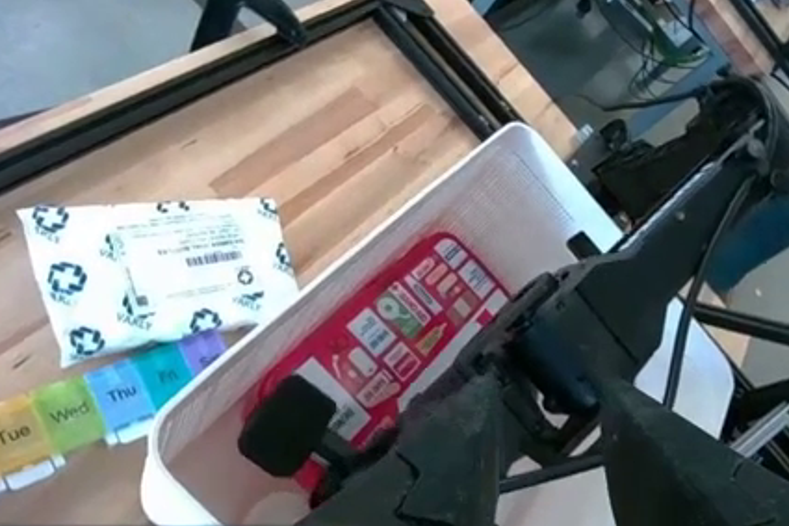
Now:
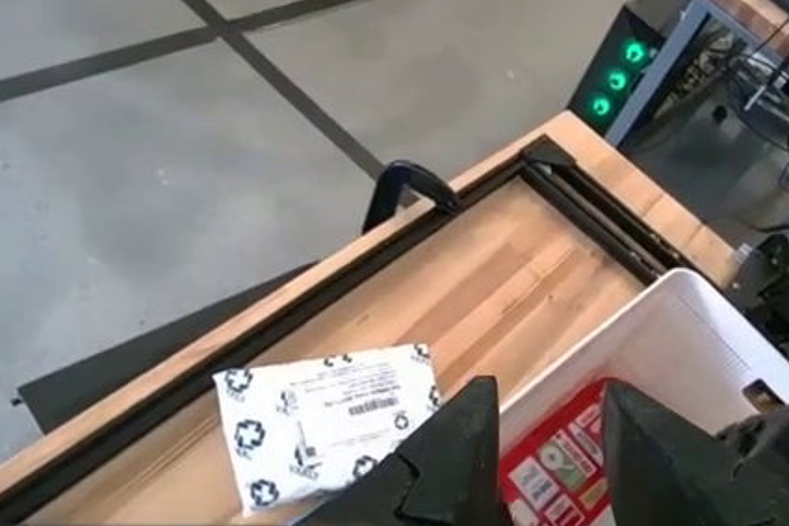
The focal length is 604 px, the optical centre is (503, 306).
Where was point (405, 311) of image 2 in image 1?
[239, 141]
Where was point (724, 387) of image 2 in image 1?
[550, 239]
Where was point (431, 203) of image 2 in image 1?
[272, 29]
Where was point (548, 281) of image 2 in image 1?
[394, 133]
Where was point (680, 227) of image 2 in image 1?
[531, 101]
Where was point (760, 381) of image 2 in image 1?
[582, 234]
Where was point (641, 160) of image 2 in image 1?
[502, 34]
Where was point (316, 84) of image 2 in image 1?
out of view
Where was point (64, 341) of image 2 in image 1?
out of view
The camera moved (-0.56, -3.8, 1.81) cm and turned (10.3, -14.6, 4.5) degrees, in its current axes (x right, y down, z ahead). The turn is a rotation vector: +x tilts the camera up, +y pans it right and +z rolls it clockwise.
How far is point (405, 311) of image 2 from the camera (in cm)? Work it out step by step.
In image 1: (239, 141)
Lens distortion: small
With the camera's turn undone = (239, 141) rotated by (-10.3, 14.6, -4.5) degrees = (405, 275)
Parallax in y = 275 − 311 = -36 px
Pixels from centre = 275 − 306 = -31 px
Depth = (focal length × move down − pixels from centre × move ahead) / parallax = (604 × (-3.8) − (-31) × 1.81) / (-36) = (-2295.2 − (-56.11)) / (-36) = -2239.09 / (-36) = 62.2 cm
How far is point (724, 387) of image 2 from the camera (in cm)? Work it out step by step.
In image 1: (550, 239)
Lens distortion: small
With the camera's turn undone = (550, 239) rotated by (-10.3, 14.6, -4.5) degrees = (710, 338)
Parallax in y = 338 − 387 = -49 px
Pixels from centre = 338 − 306 = 32 px
Depth = (focal length × move down − pixels from centre × move ahead) / parallax = (604 × (-3.8) − 32 × 1.81) / (-49) = (-2295.2 − 57.92) / (-49) = -2353.12 / (-49) = 48.0 cm
